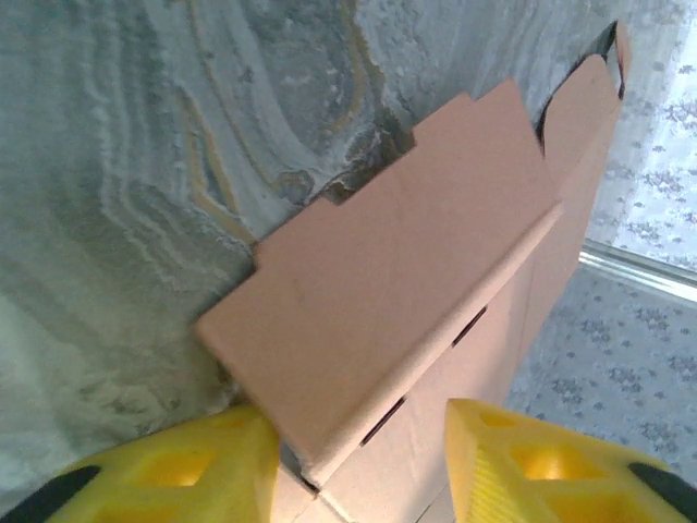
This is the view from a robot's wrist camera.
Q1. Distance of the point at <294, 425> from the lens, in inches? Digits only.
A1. 3.2

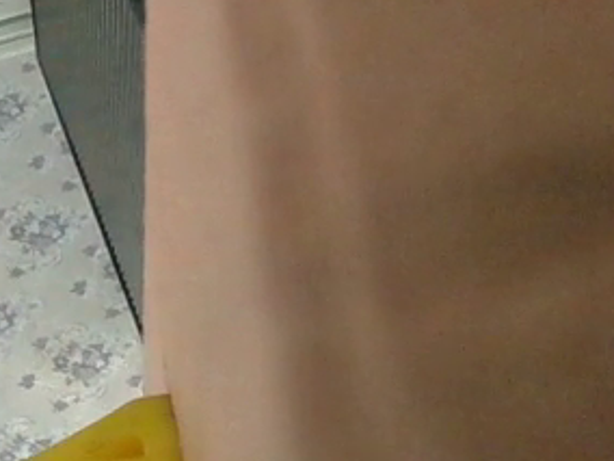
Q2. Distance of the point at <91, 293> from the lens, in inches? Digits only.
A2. 28.4

